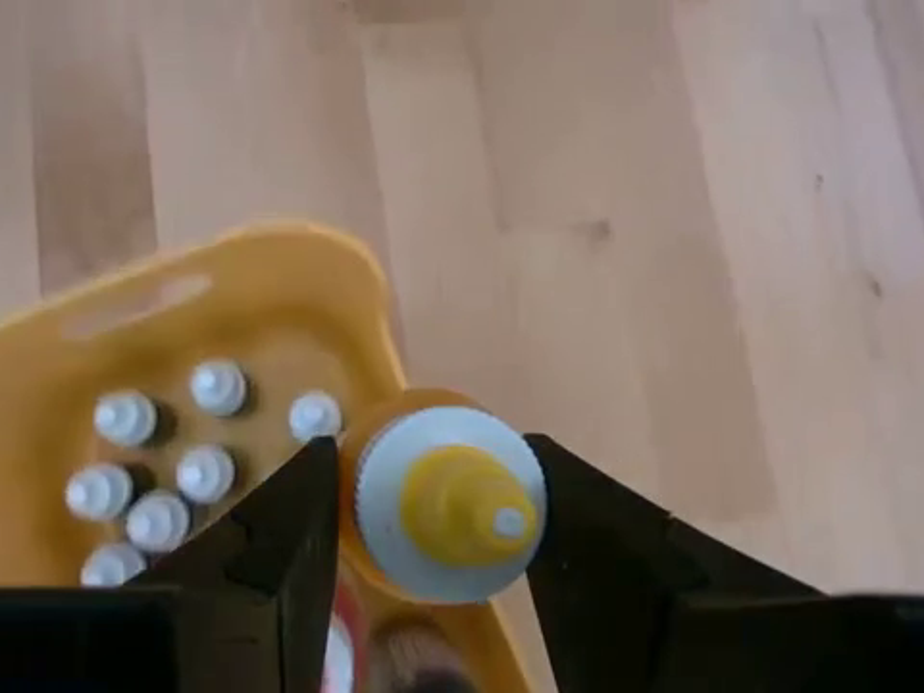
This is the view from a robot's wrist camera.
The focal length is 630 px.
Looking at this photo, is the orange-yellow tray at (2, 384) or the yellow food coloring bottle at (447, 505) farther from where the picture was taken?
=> Probably the orange-yellow tray.
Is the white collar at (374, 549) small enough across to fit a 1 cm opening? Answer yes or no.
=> No
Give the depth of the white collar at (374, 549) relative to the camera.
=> Roughly 8.6 cm.
